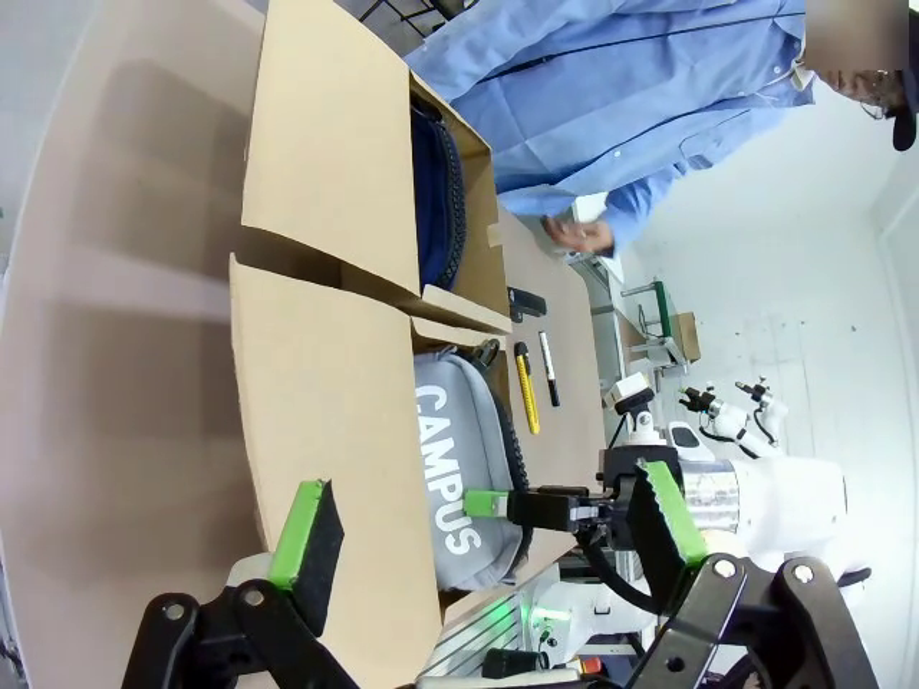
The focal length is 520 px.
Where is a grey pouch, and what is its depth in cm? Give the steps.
Pixel: (470, 451)
Edge pixels: (460, 354), (489, 586)
Span in the image = √((489 - 460)² + (586 - 354)²) = 234 px
Physical span ≈ 19.7 cm
Depth = focal length × physical span / span in the image = 520 × 19.7 / 234 = 43.8 cm
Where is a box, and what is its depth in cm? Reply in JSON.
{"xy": [330, 185], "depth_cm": 31.2}
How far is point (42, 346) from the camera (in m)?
0.220
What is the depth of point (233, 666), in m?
0.085
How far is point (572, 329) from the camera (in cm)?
107.9
